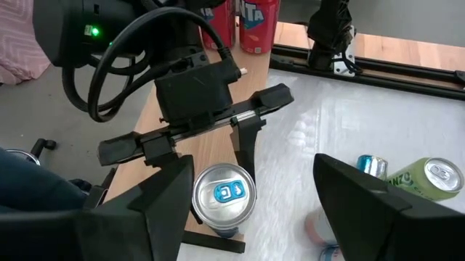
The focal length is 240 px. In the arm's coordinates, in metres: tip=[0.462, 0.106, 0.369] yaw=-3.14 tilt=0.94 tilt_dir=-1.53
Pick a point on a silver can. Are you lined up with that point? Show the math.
Silver can: pixel (372, 164)
Spot straight below the gripper: (251, 217)
Offset right in the image: about 0.236 m
Offset up in the image: about 0.145 m
Image right, in the arm's axes = (cos(yaw), sin(yaw)) = (cos(-3.14), sin(-3.14)) = (-1.000, -0.002)
Image up, in the arm's axes = (-sin(yaw), cos(yaw)) = (0.002, -1.000)
Move = offset right * image right + offset up * image up = 0.236 * (-1.000, -0.002) + 0.145 * (0.002, -1.000) = (-0.236, -0.145) m
Goal = tip + move = (0.462, 0.106) + (-0.236, -0.145) = (0.226, -0.039) m
Length of the move = sqrt((-0.236)^2 + (-0.145)^2) = 0.277 m
Lined up (within 0.02 m)? 0.277 >= 0.02, so no
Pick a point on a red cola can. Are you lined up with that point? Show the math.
Red cola can: pixel (259, 10)
Spot straight below the gripper: (251, 217)
Offset right in the image: about 0.025 m
Offset up in the image: about 0.310 m
Image right, in the arm's axes = (cos(yaw), sin(yaw)) = (cos(-3.14), sin(-3.14)) = (-1.000, -0.002)
Image up, in the arm's axes = (-sin(yaw), cos(yaw)) = (0.002, -1.000)
Move = offset right * image right + offset up * image up = 0.025 * (-1.000, -0.002) + 0.310 * (0.002, -1.000) = (-0.024, -0.310) m
Goal = tip + move = (0.462, 0.106) + (-0.024, -0.310) = (0.438, -0.204) m
Length of the move = sqrt((-0.024)^2 + (-0.310)^2) = 0.311 m
Lined up (within 0.02 m)? 0.311 >= 0.02, so no
